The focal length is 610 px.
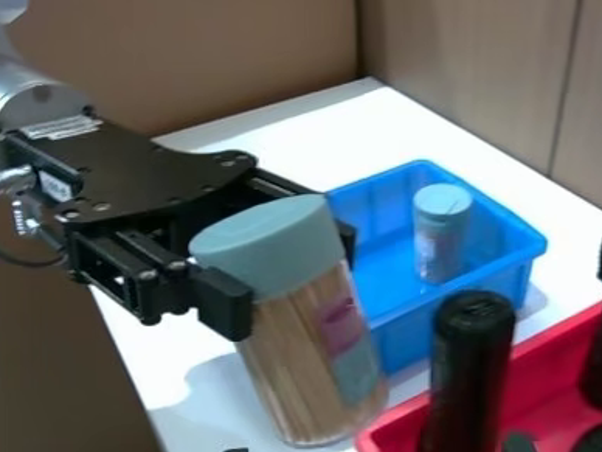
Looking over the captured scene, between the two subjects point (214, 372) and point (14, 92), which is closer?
point (14, 92)

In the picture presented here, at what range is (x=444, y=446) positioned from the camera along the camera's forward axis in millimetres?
334

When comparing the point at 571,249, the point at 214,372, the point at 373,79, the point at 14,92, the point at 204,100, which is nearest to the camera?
the point at 14,92

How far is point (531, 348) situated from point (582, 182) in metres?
0.328

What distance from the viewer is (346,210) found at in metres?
0.584

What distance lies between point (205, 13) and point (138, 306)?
686 mm

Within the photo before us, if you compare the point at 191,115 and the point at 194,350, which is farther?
the point at 191,115

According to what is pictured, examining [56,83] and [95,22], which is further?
[95,22]

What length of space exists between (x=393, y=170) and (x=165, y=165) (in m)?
0.368

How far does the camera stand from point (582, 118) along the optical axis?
24.56 inches

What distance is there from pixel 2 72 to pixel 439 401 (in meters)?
0.265

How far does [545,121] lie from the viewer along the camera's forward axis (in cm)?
67.3

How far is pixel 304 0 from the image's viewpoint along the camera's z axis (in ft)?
2.874

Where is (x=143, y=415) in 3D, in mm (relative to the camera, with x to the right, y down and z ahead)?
(-264, 320, 1037)

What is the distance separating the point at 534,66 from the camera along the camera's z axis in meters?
0.662

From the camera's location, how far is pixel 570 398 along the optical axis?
43.7 cm

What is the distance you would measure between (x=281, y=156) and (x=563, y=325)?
1.475 ft

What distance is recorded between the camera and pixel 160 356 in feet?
1.713

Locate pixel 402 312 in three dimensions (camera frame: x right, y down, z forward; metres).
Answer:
(0.074, 0.063, 0.438)

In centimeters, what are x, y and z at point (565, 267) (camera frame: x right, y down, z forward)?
(25.5, 4.0, 56.7)

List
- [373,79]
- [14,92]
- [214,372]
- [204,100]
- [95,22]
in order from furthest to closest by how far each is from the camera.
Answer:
[373,79] → [204,100] → [95,22] → [214,372] → [14,92]

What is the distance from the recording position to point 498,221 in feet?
1.727

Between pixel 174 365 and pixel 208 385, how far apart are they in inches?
1.56
